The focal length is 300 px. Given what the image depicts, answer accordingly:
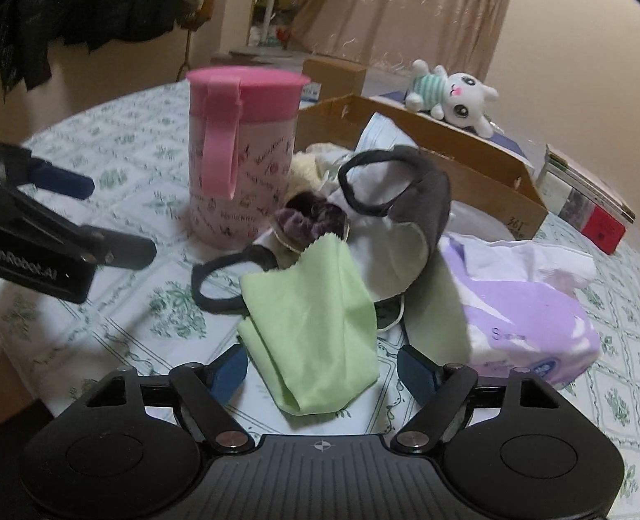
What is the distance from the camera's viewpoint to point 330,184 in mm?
257

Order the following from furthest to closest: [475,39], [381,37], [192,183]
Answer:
[381,37] → [475,39] → [192,183]

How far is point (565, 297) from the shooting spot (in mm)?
154

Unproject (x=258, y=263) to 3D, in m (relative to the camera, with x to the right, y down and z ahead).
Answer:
(-0.046, 0.002, 0.231)

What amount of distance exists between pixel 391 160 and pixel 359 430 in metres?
0.177

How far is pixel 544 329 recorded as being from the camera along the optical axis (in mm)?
135

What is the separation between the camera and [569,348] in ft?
0.437

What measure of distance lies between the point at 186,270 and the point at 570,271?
274 millimetres

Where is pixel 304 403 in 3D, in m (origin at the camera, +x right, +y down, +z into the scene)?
(-0.007, 0.067, 0.134)

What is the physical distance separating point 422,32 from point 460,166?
1.978 meters

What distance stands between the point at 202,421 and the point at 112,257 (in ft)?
0.345

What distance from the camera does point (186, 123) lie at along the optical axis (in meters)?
0.434

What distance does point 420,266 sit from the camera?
172mm

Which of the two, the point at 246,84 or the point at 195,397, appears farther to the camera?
the point at 246,84

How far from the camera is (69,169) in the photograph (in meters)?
0.293

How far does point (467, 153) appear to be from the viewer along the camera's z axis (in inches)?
18.89

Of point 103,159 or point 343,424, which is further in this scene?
point 103,159

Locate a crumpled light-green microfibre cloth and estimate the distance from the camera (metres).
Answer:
(312, 321), 0.166 metres
